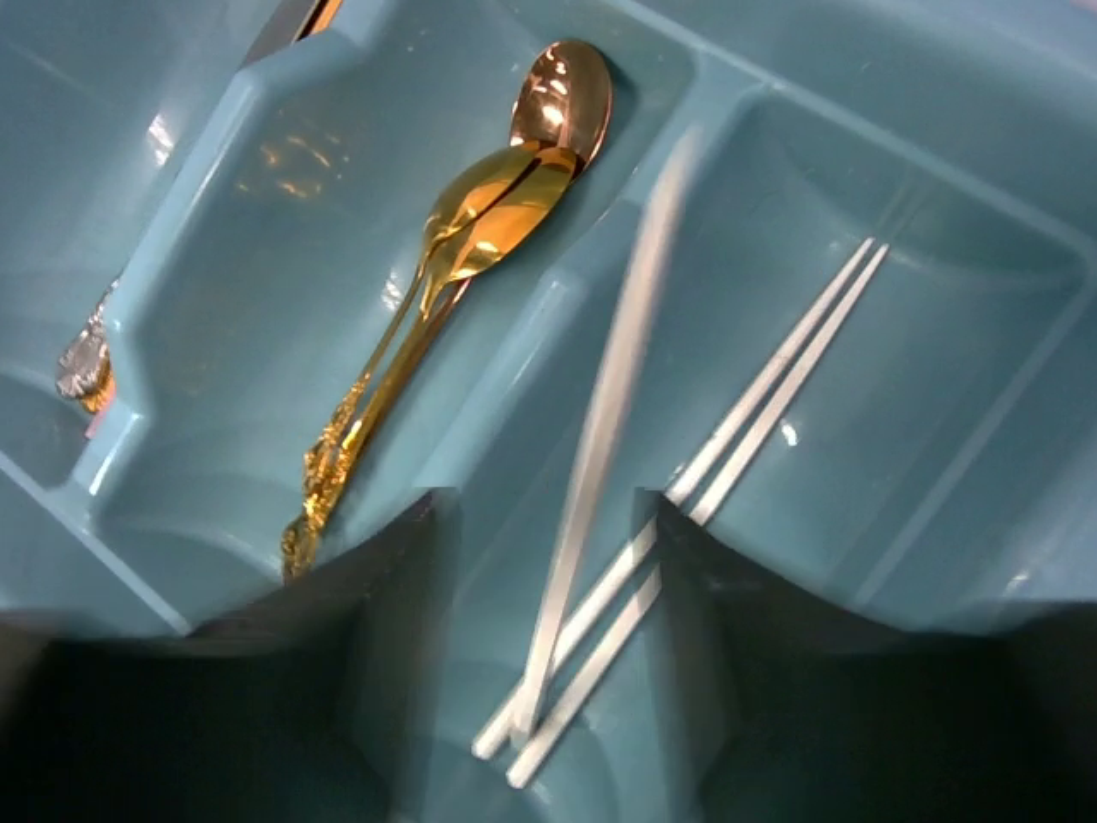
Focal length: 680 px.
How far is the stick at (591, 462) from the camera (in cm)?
23.4
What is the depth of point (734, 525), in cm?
23.4
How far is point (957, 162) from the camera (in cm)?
17.5
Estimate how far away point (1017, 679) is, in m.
0.033
